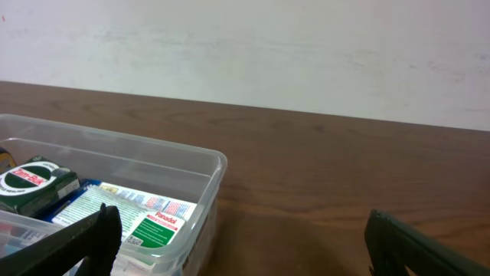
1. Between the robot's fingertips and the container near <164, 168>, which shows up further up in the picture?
The container near <164, 168>.
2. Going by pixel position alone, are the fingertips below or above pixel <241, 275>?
Above.
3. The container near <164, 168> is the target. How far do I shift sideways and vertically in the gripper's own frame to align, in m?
Left 0.092 m and down 0.082 m.
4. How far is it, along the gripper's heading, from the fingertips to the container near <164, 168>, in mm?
175 mm.
